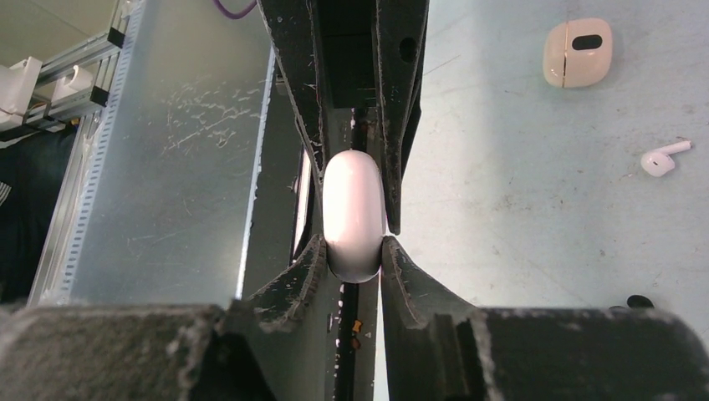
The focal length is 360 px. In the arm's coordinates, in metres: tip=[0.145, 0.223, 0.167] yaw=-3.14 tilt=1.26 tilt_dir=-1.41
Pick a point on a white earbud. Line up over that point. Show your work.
White earbud: at (658, 163)
Spot straight below the gripper: (355, 244)
Error right in the image ~ 0.147 m
Error up in the image ~ 0.067 m
Image right, in the arm's axes = (cos(yaw), sin(yaw)) = (cos(-3.14), sin(-3.14)) = (-1.000, -0.002)
Image up, in the arm's axes = (-sin(yaw), cos(yaw)) = (0.002, -1.000)
Move = error right * image right + error up * image up = 0.147 * (-1.000, -0.002) + 0.067 * (0.002, -1.000) = (-0.147, -0.067) m
New position = tip + move = (0.145, 0.223) + (-0.147, -0.067) = (-0.002, 0.156) m
Length of the move = sqrt((-0.147)**2 + (-0.067)**2) = 0.162 m
Lined up already (within 0.02 m)? 0.162 >= 0.02, so no
